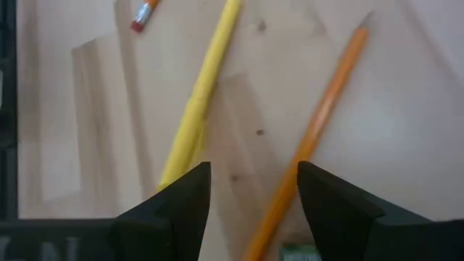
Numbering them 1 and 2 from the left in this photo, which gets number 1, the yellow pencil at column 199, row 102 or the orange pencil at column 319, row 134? The yellow pencil
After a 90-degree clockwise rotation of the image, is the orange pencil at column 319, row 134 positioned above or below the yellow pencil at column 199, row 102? Below
